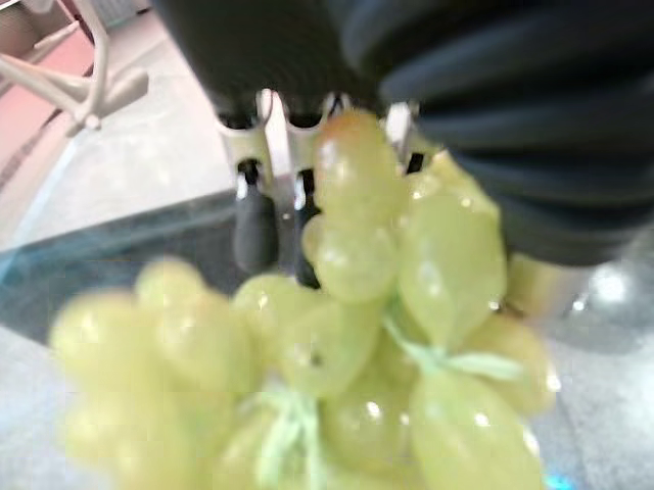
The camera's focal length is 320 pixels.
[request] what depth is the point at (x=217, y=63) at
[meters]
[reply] Close to 0.070 m.
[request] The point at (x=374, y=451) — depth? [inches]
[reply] It's 2.9 in away.
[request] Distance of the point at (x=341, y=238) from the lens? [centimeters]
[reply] Roughly 7.7 cm.
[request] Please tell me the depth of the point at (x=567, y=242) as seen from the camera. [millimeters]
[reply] About 61 mm from the camera.
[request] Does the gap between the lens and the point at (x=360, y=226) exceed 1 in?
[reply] Yes
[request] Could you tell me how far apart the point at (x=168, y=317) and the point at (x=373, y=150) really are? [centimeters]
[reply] Best guess: 6.6 cm.
